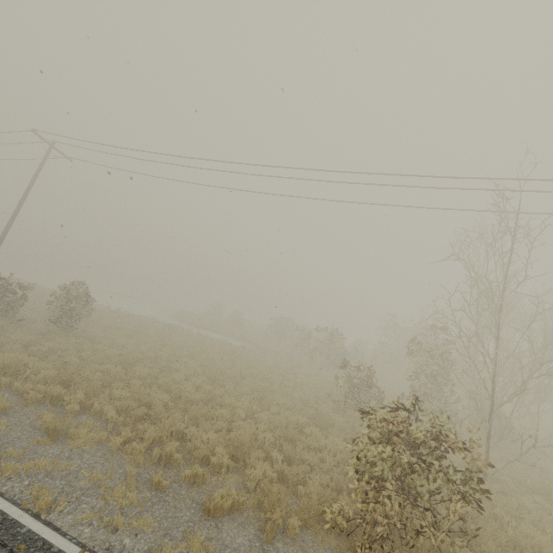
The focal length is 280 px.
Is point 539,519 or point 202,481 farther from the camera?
point 539,519

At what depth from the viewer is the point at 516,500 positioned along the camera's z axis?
29.3 ft

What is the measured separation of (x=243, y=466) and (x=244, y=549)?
278cm

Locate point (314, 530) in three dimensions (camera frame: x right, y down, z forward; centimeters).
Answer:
(85, 564, 612)

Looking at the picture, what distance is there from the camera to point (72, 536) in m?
4.77

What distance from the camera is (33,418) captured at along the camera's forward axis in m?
7.84

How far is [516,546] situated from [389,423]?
4853 mm

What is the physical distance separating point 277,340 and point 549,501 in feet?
76.8

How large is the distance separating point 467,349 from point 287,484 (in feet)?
28.0

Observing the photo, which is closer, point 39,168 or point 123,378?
point 123,378

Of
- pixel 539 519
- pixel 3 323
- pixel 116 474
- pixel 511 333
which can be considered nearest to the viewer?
pixel 116 474

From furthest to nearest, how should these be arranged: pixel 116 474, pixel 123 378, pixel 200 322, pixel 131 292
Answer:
pixel 131 292
pixel 200 322
pixel 123 378
pixel 116 474

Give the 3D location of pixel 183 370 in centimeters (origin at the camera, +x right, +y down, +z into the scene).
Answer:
(-464, 468, 1381)

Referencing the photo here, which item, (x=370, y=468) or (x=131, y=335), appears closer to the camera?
(x=370, y=468)

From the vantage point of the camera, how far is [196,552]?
5023mm

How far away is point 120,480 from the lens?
20.7ft

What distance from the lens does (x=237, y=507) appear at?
6.26 meters

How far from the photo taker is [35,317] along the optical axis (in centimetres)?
1791

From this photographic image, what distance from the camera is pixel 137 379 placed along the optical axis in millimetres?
11492

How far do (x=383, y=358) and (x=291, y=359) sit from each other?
11.1m

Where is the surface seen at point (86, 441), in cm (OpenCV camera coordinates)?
(-499, 433, 727)

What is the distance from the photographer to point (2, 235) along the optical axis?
17500 mm
